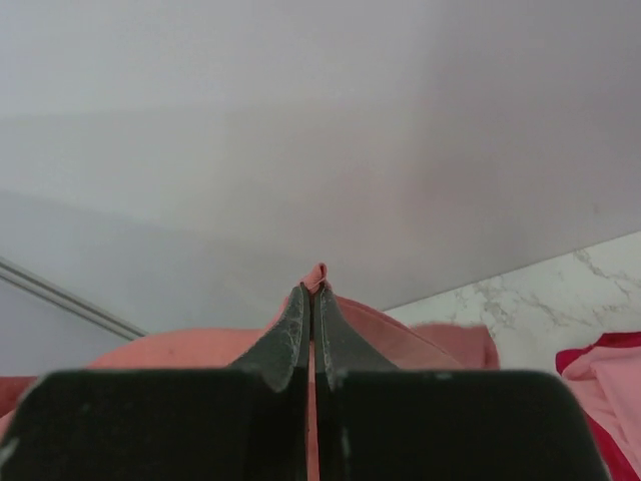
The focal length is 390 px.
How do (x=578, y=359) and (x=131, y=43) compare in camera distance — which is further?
(x=578, y=359)

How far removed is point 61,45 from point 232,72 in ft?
0.655

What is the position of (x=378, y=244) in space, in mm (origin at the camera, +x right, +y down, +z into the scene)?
(101, 4, 666)

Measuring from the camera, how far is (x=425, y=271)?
712 millimetres

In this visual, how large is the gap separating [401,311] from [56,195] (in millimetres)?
654

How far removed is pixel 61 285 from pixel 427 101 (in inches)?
32.45

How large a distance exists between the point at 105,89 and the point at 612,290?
75.6 cm

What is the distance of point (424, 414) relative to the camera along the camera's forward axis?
3.2cm

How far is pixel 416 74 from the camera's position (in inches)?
17.43

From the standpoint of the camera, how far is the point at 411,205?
23.43 inches

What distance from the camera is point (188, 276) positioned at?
778 mm

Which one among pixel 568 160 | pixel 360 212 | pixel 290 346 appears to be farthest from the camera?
pixel 360 212

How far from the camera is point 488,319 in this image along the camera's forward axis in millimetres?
667

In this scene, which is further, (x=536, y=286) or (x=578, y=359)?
(x=536, y=286)

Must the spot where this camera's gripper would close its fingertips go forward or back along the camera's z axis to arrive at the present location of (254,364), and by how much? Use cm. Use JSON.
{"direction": "back", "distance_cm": 7.0}

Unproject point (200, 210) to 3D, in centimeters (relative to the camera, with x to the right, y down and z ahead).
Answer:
(-19.2, -5.0, 63.7)

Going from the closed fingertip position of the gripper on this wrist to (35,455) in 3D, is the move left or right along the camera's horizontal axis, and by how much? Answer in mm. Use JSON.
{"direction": "left", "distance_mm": 20}

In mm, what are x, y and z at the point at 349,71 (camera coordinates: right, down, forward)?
(35, -194, 447)

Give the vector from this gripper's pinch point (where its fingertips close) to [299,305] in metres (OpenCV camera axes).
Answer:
(-0.004, -0.001, -0.028)

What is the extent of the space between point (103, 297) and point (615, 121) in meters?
0.967

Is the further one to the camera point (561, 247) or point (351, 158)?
point (561, 247)

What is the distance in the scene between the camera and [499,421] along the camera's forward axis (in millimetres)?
31

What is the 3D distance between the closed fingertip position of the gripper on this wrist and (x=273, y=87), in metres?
0.383

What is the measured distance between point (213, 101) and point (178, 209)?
217 mm

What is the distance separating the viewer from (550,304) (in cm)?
61.7

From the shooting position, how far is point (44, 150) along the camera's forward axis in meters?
0.568

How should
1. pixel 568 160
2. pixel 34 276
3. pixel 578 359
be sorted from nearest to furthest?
1. pixel 578 359
2. pixel 568 160
3. pixel 34 276
